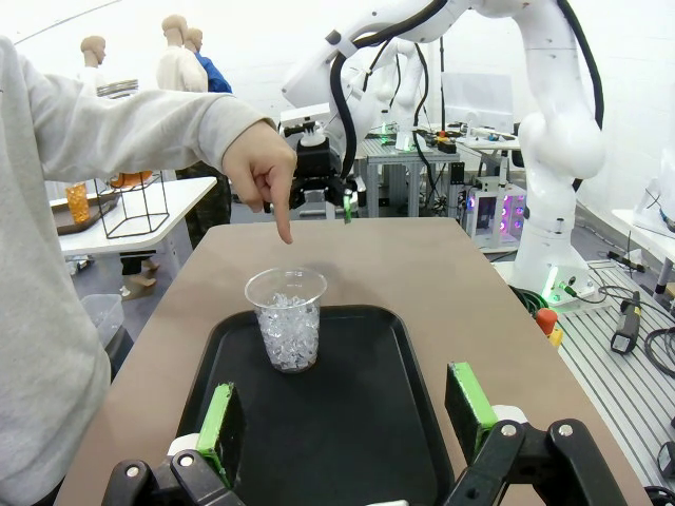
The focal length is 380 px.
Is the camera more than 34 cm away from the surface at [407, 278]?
yes

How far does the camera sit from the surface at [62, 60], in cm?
Around 305 cm.

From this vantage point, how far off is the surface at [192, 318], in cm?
Estimated at 56 cm.

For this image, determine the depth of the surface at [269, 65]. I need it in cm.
Looks like 335 cm.

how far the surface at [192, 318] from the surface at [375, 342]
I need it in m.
Straight line: 0.28 m.

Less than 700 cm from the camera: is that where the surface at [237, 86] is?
yes

